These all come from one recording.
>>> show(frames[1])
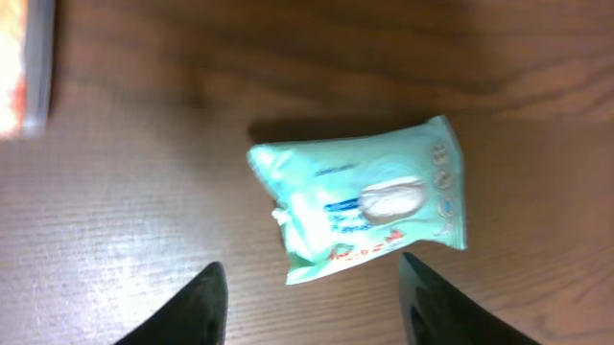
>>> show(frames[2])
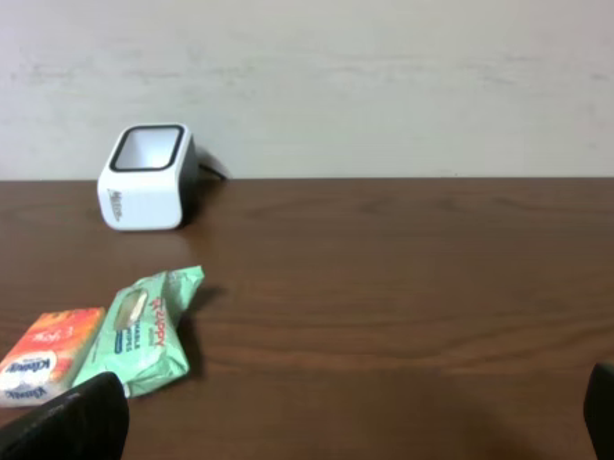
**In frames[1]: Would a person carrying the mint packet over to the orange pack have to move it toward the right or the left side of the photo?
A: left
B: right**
A

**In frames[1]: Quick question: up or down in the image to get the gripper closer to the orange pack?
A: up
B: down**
A

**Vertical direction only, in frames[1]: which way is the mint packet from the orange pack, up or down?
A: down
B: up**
A

